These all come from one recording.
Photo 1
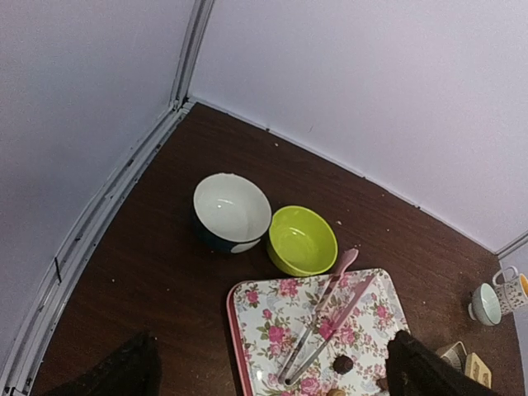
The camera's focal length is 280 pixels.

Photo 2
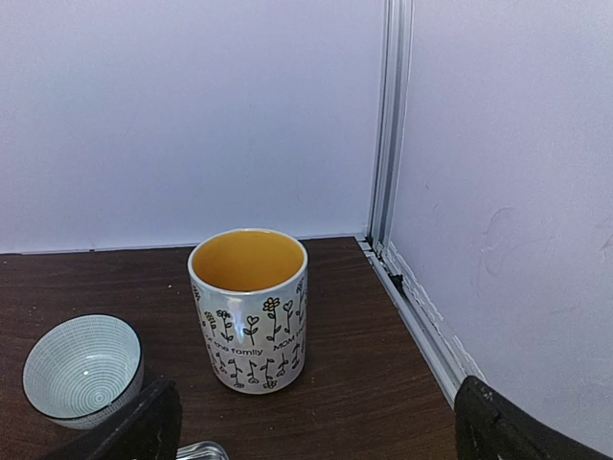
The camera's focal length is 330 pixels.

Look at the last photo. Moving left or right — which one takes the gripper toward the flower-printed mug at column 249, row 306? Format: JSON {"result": "left"}
